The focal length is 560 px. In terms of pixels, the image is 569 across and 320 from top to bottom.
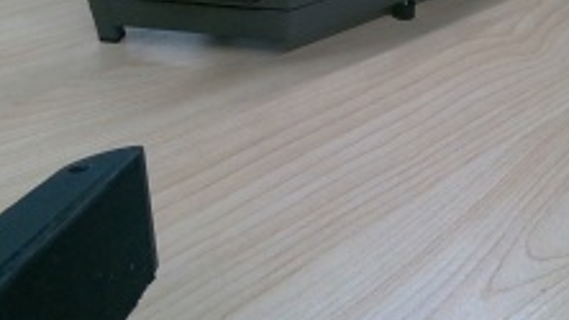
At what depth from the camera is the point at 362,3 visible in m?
0.354

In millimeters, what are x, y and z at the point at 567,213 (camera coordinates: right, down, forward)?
(130, 25, 243)

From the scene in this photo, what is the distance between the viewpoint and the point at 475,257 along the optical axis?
0.745ft

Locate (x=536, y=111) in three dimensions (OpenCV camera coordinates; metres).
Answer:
(0.144, -0.028, 0.302)

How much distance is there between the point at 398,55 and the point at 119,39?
17.5 cm

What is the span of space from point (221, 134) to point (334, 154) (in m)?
0.059

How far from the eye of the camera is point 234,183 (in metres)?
0.263

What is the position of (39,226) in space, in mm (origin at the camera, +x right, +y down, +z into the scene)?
(-29, 8, 71)

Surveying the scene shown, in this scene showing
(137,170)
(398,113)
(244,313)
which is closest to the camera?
(137,170)

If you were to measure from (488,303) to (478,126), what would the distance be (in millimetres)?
113

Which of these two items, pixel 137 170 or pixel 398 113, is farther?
pixel 398 113

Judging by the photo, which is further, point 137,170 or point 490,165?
point 490,165

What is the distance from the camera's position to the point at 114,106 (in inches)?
12.18

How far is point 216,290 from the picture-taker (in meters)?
0.220

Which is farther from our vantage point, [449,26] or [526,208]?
[449,26]

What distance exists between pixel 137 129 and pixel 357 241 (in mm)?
131

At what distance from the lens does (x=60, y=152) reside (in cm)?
28.1

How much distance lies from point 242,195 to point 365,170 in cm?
6.0

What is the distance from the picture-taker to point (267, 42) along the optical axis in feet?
1.177

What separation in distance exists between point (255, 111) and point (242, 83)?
2.8 cm

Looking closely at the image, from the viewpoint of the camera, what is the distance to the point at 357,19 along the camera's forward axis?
362 millimetres

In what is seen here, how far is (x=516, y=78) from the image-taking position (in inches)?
12.89

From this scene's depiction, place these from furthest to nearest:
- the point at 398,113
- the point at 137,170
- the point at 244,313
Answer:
the point at 398,113 > the point at 244,313 > the point at 137,170
